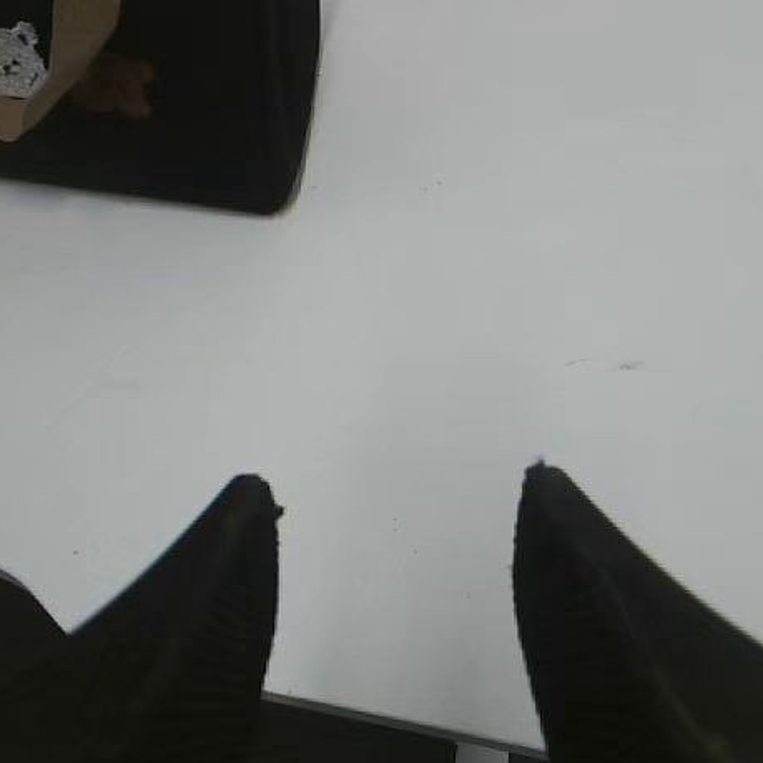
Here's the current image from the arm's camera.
The bag located at column 12, row 90 appears at a camera distance of 36.8 centimeters.
To center on the bag located at column 12, row 90, the arm must translate left.
